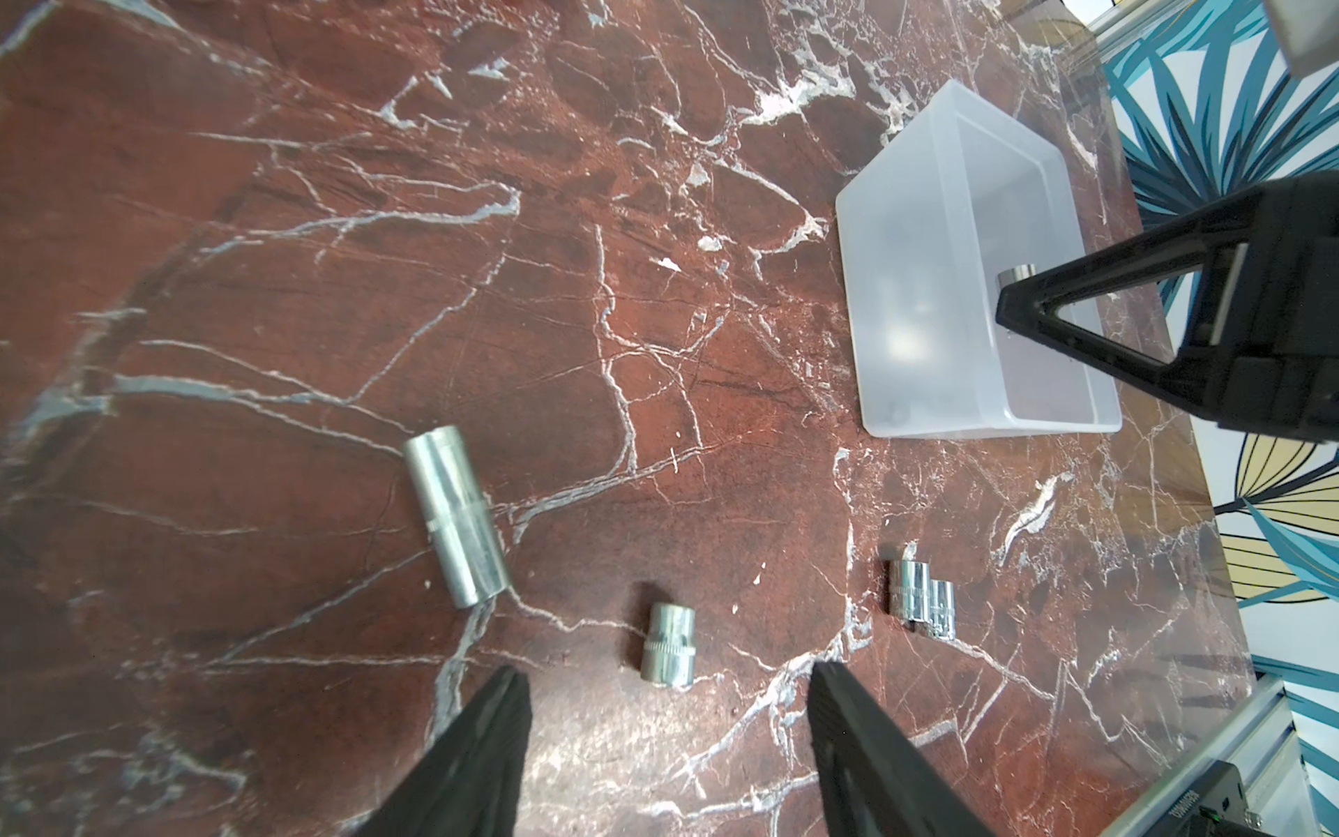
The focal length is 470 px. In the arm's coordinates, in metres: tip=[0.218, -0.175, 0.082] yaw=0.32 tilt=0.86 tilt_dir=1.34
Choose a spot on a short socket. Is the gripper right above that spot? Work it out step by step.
Short socket: at (671, 645)
Spot straight below the gripper: (557, 625)
Offset right in the picture ≈ 0.035 m
Offset up in the picture ≈ -0.006 m
Picture right, in the arm's axes = (cos(yaw), sin(yaw)) = (cos(0.32), sin(0.32)) = (0.949, 0.315)
Picture up, in the arm's axes = (-sin(yaw), cos(yaw)) = (-0.315, 0.949)
Move = offset right × picture right + offset up × picture up = 0.035 × (0.949, 0.315) + (-0.006) × (-0.315, 0.949) = (0.035, 0.005) m
New position = tip + move = (0.218, -0.175) + (0.035, 0.005) = (0.253, -0.170) m
Length of the move = √(0.035² + 0.005²) = 0.035 m
Lined up (within 0.02 m)? 0.035 ≥ 0.02, so no
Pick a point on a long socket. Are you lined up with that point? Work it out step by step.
Long socket: at (459, 517)
Spot straight below the gripper: (557, 625)
Offset right in the picture ≈ -0.034 m
Offset up in the picture ≈ 0.032 m
Picture right, in the arm's axes = (cos(yaw), sin(yaw)) = (cos(0.32), sin(0.32)) = (0.949, 0.315)
Picture up, in the arm's axes = (-sin(yaw), cos(yaw)) = (-0.315, 0.949)
Move = offset right × picture right + offset up × picture up = -0.034 × (0.949, 0.315) + 0.032 × (-0.315, 0.949) = (-0.042, 0.020) m
New position = tip + move = (0.218, -0.175) + (-0.042, 0.020) = (0.176, -0.155) m
Length of the move = √((-0.042)² + 0.020²) = 0.047 m
Lined up (within 0.02 m)? 0.047 ≥ 0.02, so no
